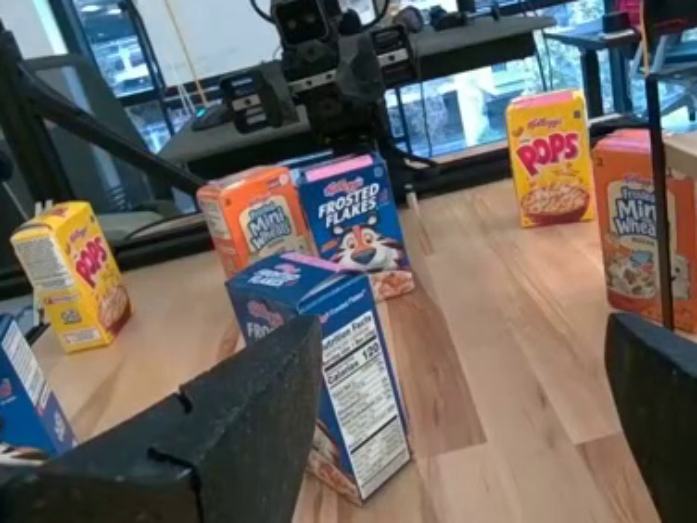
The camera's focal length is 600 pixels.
1. Of two statements, 'the yellow cereal box at column 62, row 249 is left of the centre' and 'the yellow cereal box at column 62, row 249 is right of the centre', which is true, the second or the first?
The first
2. If you faced the camera, which of your ears, left or right, would be farther from the orange box at column 696, row 204?
Right
3. If the camera pans steadily, which direction, left or right, keeps the yellow cereal box at column 62, row 249 in view the longest?
Left
